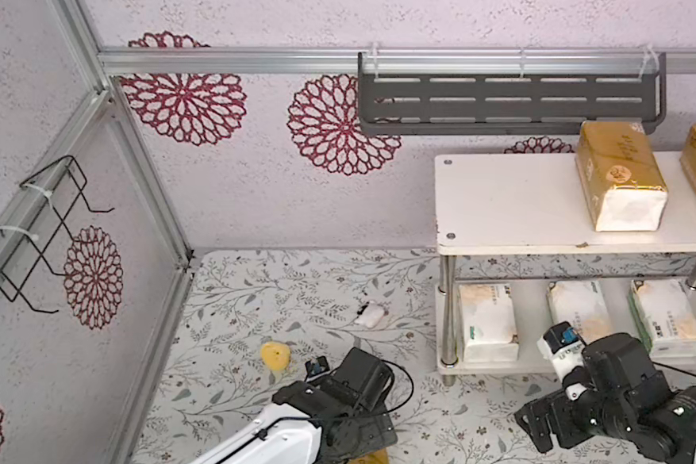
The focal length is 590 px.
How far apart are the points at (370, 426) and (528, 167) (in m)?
0.437
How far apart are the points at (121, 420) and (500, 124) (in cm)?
83.5
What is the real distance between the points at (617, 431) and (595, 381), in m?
0.061
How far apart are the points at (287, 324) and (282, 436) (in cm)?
58.0
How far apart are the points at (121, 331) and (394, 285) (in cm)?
50.2
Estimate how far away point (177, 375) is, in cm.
105.2
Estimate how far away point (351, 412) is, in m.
0.651
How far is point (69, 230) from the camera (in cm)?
84.4
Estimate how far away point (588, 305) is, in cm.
99.8
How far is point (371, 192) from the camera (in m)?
1.162
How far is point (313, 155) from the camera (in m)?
1.109
